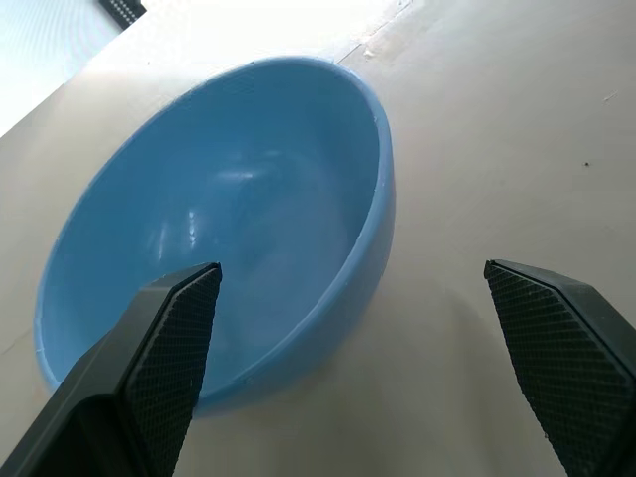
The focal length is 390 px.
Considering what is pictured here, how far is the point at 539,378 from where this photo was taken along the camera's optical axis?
8.0 centimetres

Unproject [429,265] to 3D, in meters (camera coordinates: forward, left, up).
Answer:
(0.139, -0.038, -0.010)

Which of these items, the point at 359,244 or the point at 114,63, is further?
the point at 114,63

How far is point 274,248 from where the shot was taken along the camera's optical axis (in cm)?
16.9

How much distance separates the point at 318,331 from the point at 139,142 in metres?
0.13

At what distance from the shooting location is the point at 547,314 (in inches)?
3.07

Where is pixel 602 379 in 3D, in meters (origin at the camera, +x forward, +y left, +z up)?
(0.063, -0.044, -0.022)

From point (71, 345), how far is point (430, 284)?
122 mm

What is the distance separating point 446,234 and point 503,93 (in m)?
0.08

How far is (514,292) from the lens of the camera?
0.300ft

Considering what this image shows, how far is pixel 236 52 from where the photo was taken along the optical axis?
33.1 centimetres

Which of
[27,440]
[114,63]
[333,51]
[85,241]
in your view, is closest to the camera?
[27,440]

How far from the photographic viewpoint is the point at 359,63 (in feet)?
0.80

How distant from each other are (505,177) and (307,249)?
79 mm

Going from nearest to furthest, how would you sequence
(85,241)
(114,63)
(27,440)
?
(27,440)
(85,241)
(114,63)

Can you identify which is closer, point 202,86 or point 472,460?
point 472,460

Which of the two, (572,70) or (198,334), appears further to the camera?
(572,70)

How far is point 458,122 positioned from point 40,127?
47.4cm

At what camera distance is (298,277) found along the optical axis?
153 millimetres

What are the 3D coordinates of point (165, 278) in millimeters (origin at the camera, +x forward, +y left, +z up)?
(89, 33, -9)

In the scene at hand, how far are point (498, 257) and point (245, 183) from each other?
0.11m

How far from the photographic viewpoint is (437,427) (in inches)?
4.20

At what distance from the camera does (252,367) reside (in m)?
0.09
